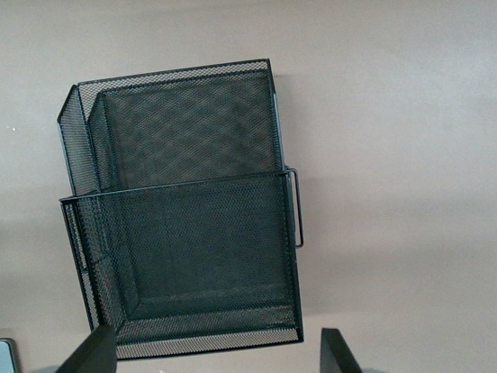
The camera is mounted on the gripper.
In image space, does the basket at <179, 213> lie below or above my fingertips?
Above
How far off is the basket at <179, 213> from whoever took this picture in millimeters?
522
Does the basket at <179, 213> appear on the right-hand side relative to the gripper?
Nope
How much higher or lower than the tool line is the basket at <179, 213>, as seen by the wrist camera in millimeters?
13 up
